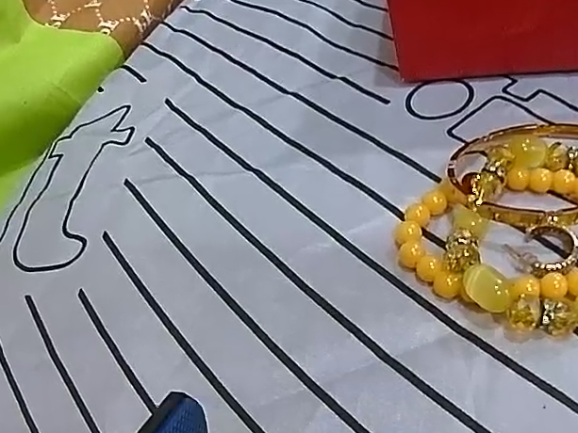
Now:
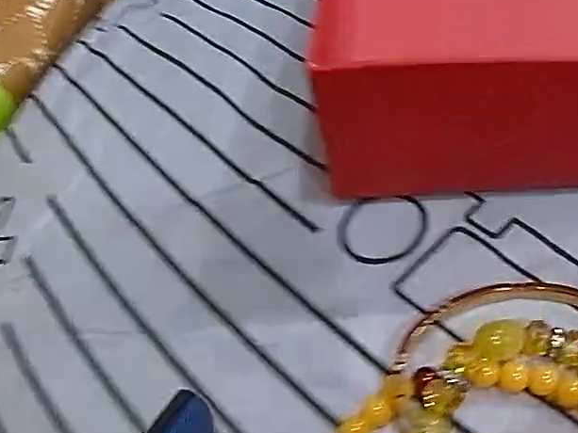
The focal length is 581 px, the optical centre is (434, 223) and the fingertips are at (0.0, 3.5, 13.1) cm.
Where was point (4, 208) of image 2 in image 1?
[122, 112]
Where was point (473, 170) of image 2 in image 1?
[509, 56]
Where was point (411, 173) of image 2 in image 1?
[460, 57]
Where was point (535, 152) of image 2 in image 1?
[553, 38]
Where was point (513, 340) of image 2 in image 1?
[538, 150]
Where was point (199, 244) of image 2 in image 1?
[295, 116]
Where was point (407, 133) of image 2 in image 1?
[456, 21]
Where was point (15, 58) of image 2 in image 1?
[124, 17]
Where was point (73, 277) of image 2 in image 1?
[187, 144]
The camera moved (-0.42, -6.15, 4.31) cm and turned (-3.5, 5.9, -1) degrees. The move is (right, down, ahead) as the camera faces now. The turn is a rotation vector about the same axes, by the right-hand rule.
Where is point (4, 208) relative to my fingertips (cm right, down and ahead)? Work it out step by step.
Match in image 1: (122, 112)
Lens distortion: too large to triangulate
Estimated depth ≈ 17.1 cm
Right of the camera ≈ -15.8 cm
Down from the camera ≈ -0.5 cm
Offset = (right, down, depth) − fingertips = (-15.8, -0.5, 17.1) − (0.0, 3.5, 13.1) = (-15.8, -4.0, 4.0) cm
If I closed now, would that point be between the fingertips? no
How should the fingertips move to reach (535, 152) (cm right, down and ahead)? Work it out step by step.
Match in image 1: (553, 38)
Lens distortion: too large to triangulate
Estimated depth ≈ 16.1 cm
Right of the camera = (x − centre x) × depth / focal length = (535 − 434) × 16.1 / 581 = 2.8 cm
Down from the camera = (y − centre y) × depth / focal length = (152 − 223) × 16.1 / 581 = -2.0 cm
Offset = (right, down, depth) − fingertips = (2.8, -2.0, 16.1) − (0.0, 3.5, 13.1) = (2.8, -5.5, 3.0) cm
If I closed now, would that point be between the fingertips? no
